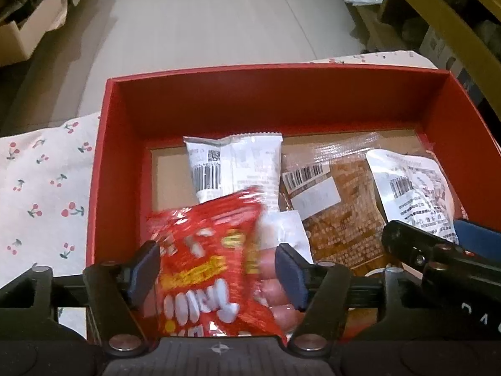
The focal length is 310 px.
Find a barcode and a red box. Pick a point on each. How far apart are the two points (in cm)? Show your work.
Barcode: at (207, 173), depth ≈ 20.7 cm
Red box: at (149, 112), depth ≈ 22.2 cm
Gap in the image plane ≈ 6.2 cm
Depth gap = 22.2 - 20.7 = 1.5 cm
Total distance = √(gap in the image plane² + depth gap²) = √(6.2² + 1.5²) = 6.4 cm
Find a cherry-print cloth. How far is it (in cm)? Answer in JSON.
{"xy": [14, 211], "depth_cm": 21.4}
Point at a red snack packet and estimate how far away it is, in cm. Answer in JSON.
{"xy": [207, 281], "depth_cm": 14.9}
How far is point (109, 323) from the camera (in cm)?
6.8
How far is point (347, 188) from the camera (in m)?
0.19
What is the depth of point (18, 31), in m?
0.49
